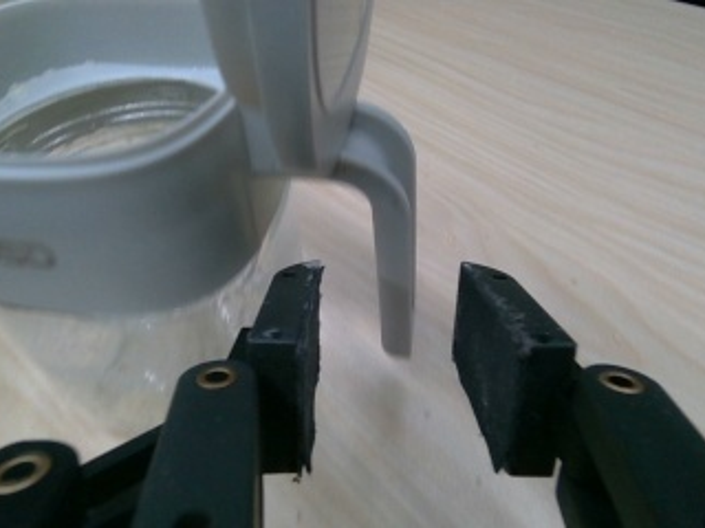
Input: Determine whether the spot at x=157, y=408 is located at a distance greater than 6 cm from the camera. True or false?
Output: true
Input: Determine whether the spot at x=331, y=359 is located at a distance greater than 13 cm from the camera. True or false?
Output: true
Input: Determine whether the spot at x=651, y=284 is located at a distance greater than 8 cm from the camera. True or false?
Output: true
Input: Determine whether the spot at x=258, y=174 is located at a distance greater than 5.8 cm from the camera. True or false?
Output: true
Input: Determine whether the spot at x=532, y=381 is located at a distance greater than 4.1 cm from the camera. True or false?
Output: true
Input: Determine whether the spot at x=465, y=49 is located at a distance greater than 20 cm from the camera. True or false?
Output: true
